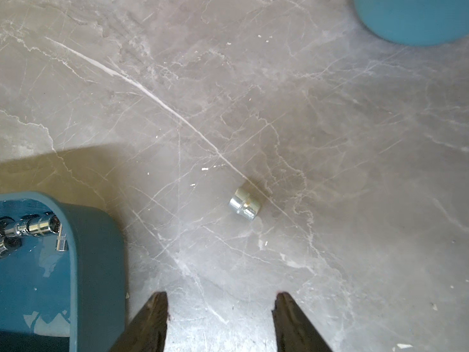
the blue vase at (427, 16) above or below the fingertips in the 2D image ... Above.
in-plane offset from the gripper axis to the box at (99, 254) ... Left by 3.5 inches, then down by 1.3 inches.
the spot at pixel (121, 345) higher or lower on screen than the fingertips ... Lower.
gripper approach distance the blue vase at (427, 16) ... 4.4 inches.
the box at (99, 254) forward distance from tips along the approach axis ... 2.5 inches.
